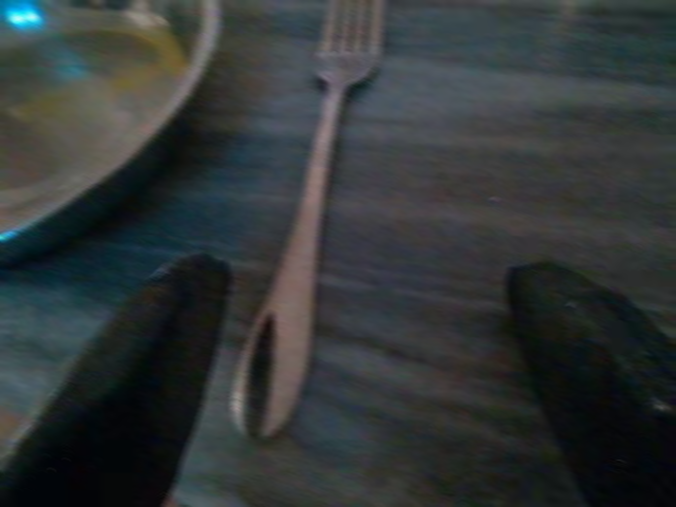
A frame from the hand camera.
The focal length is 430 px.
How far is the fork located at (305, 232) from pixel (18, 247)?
0.07 m
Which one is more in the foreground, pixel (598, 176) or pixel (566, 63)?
pixel (598, 176)
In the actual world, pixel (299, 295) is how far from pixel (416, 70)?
0.09 m
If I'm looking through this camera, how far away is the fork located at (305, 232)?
0.11 m
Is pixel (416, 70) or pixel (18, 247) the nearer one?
pixel (18, 247)
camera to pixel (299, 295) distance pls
0.11 m
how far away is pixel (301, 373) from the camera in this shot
0.10 m
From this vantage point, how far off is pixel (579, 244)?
0.11 m
